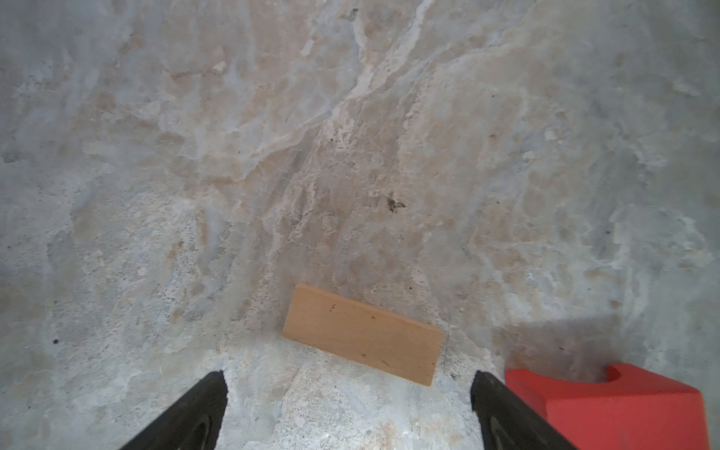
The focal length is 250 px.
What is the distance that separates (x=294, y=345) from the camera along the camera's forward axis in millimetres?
138

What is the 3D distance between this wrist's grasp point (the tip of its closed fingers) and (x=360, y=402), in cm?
5.0

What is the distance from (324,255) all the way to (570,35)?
0.587ft

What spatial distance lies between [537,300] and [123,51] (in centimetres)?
27.7

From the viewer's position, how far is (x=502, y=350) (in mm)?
132

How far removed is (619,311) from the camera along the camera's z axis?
13.0cm

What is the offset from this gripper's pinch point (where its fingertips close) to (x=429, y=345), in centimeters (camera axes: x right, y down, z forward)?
(4.0, -0.4, 2.5)

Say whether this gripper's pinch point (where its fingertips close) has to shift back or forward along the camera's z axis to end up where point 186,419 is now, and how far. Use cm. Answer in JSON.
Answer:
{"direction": "back", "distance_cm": 2.3}

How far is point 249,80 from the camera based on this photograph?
15.0 centimetres

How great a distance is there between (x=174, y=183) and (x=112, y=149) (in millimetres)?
46

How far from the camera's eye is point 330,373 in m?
0.14

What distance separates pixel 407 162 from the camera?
0.463ft

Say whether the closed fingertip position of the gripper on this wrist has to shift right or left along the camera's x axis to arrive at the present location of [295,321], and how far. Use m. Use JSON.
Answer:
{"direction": "left", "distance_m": 0.025}

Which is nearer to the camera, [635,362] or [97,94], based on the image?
[635,362]

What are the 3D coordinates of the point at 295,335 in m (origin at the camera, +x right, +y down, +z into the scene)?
(-0.026, 0.043, 0.124)

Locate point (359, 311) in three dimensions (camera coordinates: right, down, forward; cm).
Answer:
(0.5, 3.2, 12.3)

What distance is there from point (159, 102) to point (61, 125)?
0.208ft

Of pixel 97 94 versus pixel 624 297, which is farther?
pixel 97 94

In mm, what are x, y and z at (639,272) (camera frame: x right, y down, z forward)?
(150, 15, 130)

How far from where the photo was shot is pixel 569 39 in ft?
0.46

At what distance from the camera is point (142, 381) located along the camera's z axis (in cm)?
14.1

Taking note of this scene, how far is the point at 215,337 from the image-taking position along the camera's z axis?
140 mm

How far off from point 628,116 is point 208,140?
0.23 meters

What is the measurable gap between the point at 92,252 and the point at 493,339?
23.1 centimetres
